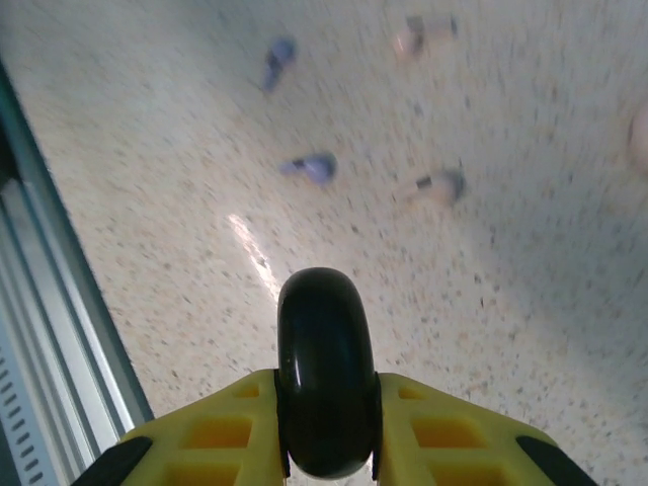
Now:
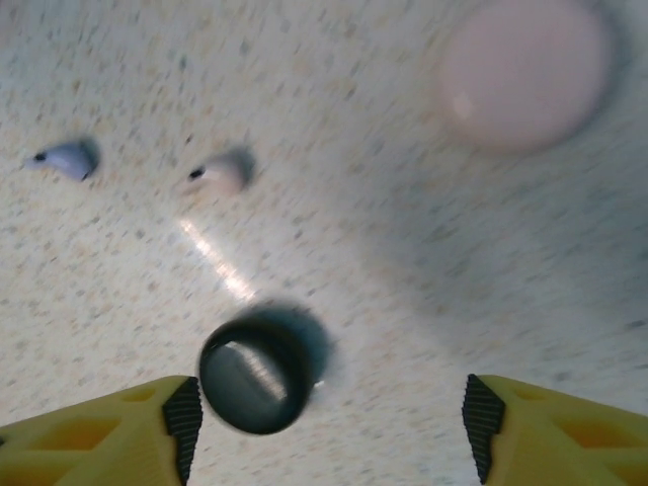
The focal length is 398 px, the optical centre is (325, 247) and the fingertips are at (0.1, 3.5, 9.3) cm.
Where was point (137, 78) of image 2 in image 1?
[377, 117]
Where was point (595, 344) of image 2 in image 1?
out of view
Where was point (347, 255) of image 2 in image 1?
[534, 259]
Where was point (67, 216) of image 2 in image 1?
[296, 210]
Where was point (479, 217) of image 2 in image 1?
out of view
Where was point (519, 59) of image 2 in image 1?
out of view
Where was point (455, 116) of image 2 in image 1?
[640, 160]
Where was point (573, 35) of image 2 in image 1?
out of view
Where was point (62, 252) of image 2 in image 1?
[286, 238]
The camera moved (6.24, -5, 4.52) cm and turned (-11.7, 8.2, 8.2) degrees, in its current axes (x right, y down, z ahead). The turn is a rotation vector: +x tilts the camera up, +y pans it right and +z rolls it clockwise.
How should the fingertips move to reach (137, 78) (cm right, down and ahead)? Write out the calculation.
Same point in image 1: (377, 117)
Lens distortion: small
Corrected for the turn = (377, 117) rotated by (11.7, -8.2, -8.2) degrees = (295, 18)
Parallax in x = 295 − 137 = 158 px
Pixels from centre = 295 − 325 = -30 px
Depth = (focal length × move right − pixels from centre × move ahead) ÷ parallax = (398 × 6.24 − (-30) × 4.52) ÷ 158 = (2483.52 − (-135.6)) ÷ 158 = 2619.12 ÷ 158 = 16.6 cm
Right of the camera ≈ -8.0 cm
Down from the camera ≈ -7.1 cm
Offset = (right, down, depth) − fingertips = (-8.0, -7.1, 16.6) − (0.1, 3.5, 9.3) = (-8.1, -10.6, 7.3) cm
Would closing now pinch that exact spot? no
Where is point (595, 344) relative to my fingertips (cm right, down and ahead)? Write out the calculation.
Same point in image 1: out of view, so can't triangulate
Depth ≈ 14.3 cm
Right of the camera ≈ 9.9 cm
Down from the camera ≈ 3.6 cm
Offset = (right, down, depth) − fingertips = (9.9, 3.6, 14.3) − (0.1, 3.5, 9.3) = (9.8, 0.1, 5.0) cm
Would closing now pinch that exact spot? no
